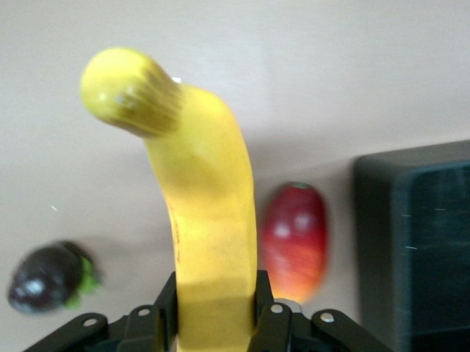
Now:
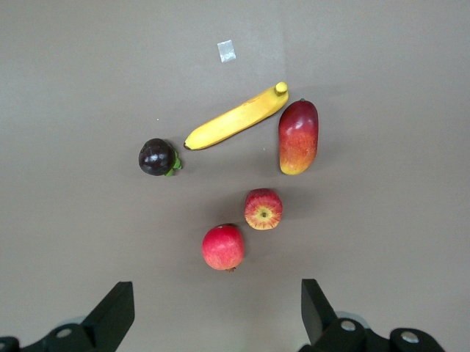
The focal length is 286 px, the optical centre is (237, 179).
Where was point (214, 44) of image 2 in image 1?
hidden
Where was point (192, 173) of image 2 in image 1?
[120, 290]
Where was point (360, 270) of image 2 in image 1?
out of view
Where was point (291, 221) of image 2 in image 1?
out of view
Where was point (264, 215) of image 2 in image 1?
out of view
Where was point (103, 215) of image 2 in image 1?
out of view
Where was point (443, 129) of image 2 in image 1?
out of view
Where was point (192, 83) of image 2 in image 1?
[110, 149]
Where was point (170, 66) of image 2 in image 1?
[71, 120]
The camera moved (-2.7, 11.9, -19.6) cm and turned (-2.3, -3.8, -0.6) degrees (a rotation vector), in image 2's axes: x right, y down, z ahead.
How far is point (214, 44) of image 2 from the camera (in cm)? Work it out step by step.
In image 1: hidden, so can't triangulate
Depth by eye ≈ 45.7 cm
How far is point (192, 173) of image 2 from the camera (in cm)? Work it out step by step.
In image 1: (120, 290)
Lens distortion: small
With the camera's turn undone = (120, 290) rotated by (2.3, 3.8, 0.6) degrees = (142, 273)
Parallax in y = 273 - 173 = 100 px
Pixels from centre = 273 - 179 = 94 px
Depth = (focal length * move down - pixels from centre * move ahead) / parallax = (286 * 11.9 - 94 * (-19.6)) / 100 = (3403.4 - (-1842.4)) / 100 = 5245.8 / 100 = 52.5 cm
